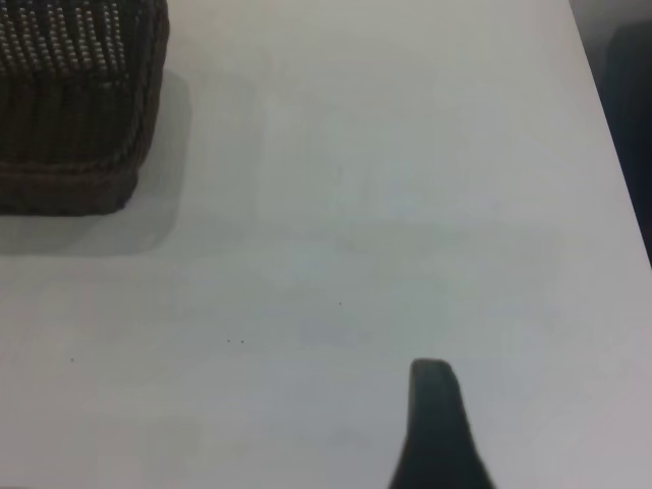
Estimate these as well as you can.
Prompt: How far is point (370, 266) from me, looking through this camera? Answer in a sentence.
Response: In this image, the depth of point (370, 266) is roughly 19.2 in.

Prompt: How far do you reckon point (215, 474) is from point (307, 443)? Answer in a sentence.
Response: The real-world distance between point (215, 474) and point (307, 443) is approximately 2.4 in.

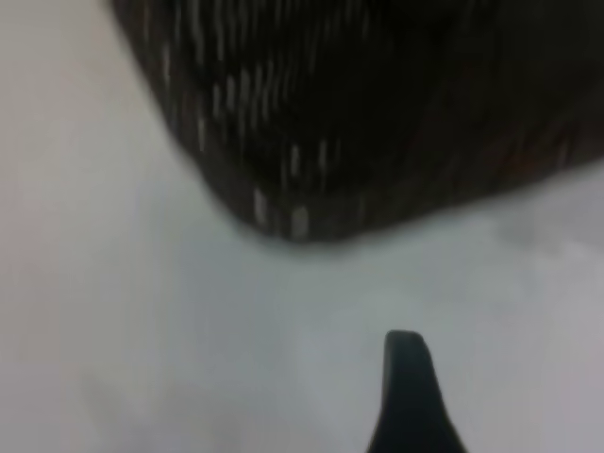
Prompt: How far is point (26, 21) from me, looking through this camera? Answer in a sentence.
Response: In this image, the depth of point (26, 21) is roughly 11.3 in.

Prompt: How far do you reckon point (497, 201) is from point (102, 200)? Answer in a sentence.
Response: The real-world distance between point (497, 201) and point (102, 200) is approximately 7.9 in.

